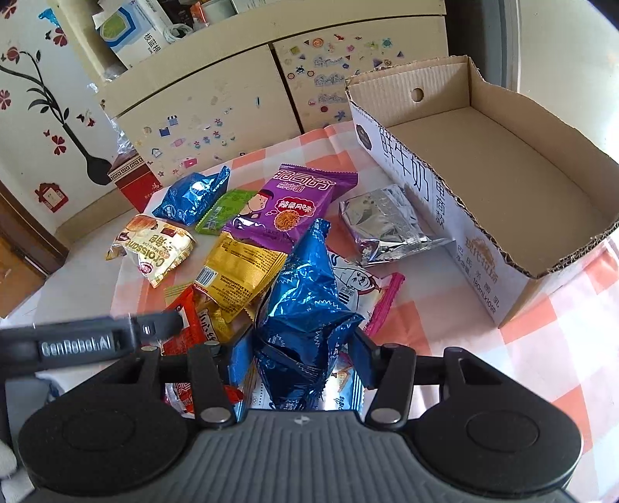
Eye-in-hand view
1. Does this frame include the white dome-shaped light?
No.
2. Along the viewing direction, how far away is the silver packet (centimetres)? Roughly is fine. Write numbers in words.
Twenty-one centimetres.
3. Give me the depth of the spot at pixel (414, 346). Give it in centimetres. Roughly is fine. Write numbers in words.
Eighteen centimetres.
